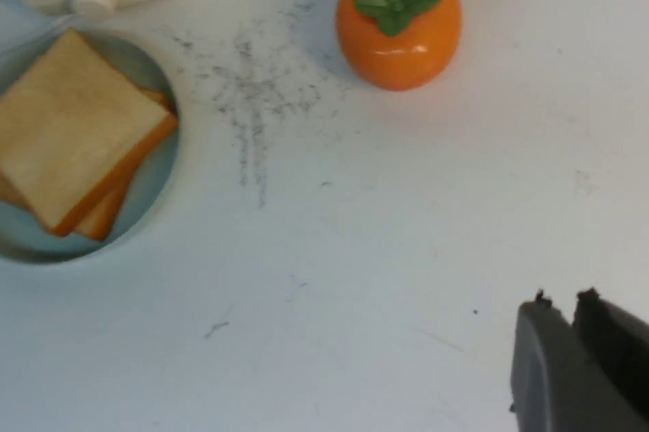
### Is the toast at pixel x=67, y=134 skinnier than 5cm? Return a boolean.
false

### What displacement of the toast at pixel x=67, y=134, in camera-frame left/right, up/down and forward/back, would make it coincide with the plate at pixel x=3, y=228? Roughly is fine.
left: 6cm / down: 7cm / forward: 3cm

